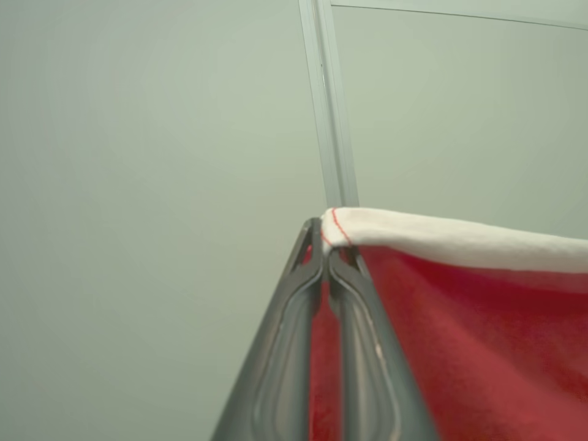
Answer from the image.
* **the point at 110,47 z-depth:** 52 centimeters
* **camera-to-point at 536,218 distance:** 68 centimeters
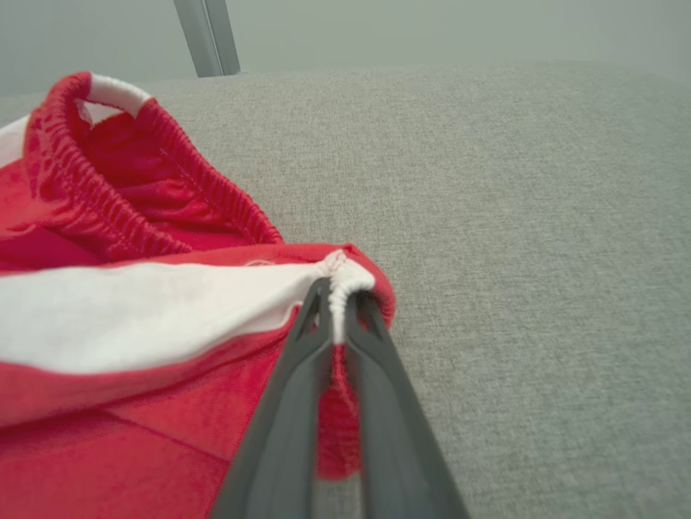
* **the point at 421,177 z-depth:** 18 centimeters
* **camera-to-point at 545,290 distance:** 14 centimeters
